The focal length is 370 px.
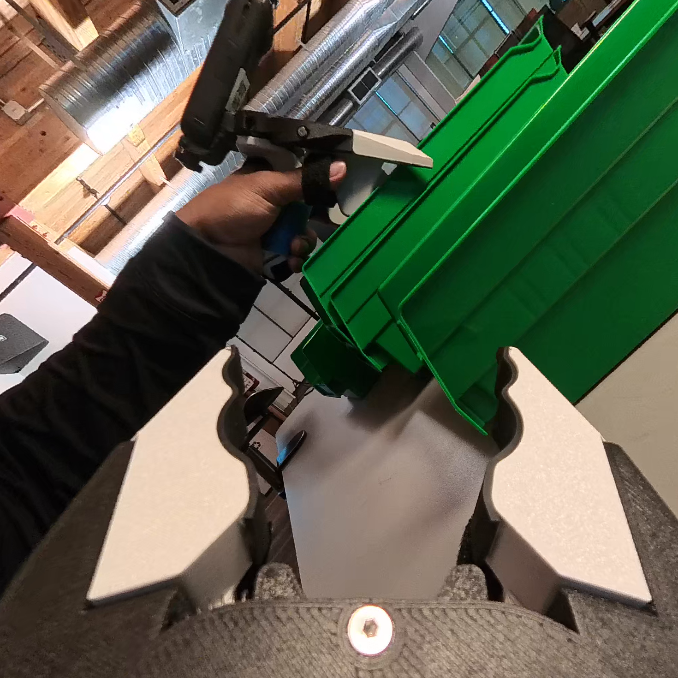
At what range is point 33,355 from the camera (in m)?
4.074

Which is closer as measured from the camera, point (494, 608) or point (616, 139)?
point (494, 608)

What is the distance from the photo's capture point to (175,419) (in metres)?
0.094

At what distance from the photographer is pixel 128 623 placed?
0.053m

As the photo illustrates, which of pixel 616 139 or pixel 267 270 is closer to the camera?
pixel 616 139

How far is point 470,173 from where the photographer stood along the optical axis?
30.0 cm

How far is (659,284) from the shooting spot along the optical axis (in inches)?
6.25

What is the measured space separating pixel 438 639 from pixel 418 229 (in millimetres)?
279

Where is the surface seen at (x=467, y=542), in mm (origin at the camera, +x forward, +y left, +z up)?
(164, -62, -98)

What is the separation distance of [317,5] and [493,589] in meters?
6.722

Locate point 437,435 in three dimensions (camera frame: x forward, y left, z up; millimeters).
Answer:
(261, -74, -71)

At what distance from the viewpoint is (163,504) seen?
0.071m

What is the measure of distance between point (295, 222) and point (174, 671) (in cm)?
31.9

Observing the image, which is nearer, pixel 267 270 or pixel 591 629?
pixel 591 629

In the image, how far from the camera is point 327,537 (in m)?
0.290

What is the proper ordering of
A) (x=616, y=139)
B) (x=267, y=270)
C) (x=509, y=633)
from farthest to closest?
(x=267, y=270), (x=616, y=139), (x=509, y=633)

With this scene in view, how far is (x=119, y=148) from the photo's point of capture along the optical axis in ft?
13.644

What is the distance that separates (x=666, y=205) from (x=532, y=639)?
0.603ft

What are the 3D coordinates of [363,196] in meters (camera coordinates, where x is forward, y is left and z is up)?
(0.312, -0.022, 0.113)

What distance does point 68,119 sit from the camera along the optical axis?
252.6 cm

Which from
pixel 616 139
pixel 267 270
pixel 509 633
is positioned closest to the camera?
pixel 509 633

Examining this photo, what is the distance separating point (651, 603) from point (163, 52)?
329.3cm

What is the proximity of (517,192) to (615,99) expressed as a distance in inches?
1.89
